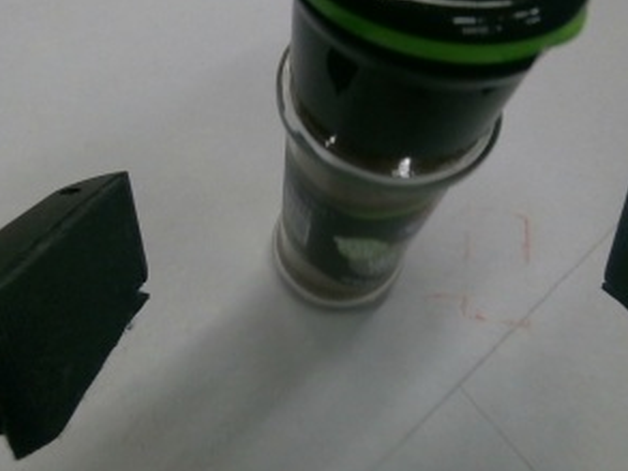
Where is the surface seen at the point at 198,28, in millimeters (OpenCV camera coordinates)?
(-47, -84, 192)

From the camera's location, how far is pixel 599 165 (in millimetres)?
178

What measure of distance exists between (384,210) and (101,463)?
0.321ft

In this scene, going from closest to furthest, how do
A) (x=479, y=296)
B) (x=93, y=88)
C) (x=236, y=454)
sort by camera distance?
(x=236, y=454) < (x=479, y=296) < (x=93, y=88)

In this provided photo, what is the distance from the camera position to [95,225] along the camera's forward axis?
0.075 m

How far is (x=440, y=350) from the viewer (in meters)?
0.141

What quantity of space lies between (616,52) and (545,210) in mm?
106

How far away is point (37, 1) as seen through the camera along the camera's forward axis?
7.49 inches

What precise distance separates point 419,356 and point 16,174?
140 mm

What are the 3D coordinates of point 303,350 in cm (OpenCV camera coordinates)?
(-0.3, 3.4, 13.8)

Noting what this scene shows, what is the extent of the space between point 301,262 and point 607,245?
117mm

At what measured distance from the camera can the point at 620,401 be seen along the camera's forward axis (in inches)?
5.41

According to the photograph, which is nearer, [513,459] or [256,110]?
[513,459]

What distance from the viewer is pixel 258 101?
178 mm

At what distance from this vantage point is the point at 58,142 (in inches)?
6.40

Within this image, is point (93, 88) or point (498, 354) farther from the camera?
point (93, 88)

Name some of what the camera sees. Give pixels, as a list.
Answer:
- jar (380,168)

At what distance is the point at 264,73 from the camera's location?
0.606ft
